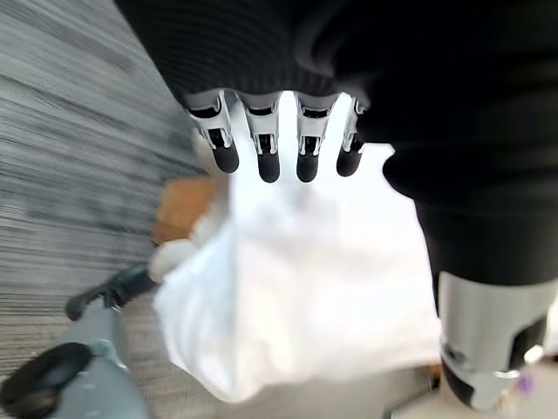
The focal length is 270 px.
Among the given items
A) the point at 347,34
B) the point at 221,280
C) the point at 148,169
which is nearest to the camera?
the point at 347,34

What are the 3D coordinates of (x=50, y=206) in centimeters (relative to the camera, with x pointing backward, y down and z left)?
(-49.9, -3.4, 42.8)

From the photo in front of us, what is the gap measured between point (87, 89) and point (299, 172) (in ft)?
1.947

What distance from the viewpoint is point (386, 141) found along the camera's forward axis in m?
0.063

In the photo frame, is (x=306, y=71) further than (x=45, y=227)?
No

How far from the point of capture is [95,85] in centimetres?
55.0

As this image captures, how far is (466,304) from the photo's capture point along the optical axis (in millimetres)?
70

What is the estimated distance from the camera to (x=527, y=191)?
5.0 cm

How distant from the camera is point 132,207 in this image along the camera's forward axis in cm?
58.5

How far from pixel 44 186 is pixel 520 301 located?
0.658 metres

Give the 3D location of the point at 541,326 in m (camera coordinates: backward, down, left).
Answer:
(-0.065, 0.024, -0.061)

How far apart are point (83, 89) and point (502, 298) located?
0.714m

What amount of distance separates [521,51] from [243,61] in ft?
0.175

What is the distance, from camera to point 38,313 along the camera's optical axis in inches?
19.33

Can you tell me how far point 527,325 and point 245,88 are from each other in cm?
9.3

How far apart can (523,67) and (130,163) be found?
0.662m

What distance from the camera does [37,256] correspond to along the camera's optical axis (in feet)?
1.593

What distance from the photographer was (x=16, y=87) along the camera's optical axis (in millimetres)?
477

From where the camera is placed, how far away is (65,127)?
1.704 feet

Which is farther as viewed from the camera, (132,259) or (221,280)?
(132,259)

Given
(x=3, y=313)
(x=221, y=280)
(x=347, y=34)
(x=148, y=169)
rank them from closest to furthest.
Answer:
(x=347, y=34)
(x=221, y=280)
(x=3, y=313)
(x=148, y=169)

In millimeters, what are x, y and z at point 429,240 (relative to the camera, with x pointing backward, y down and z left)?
(-70, 4, -37)

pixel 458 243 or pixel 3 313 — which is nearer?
pixel 458 243
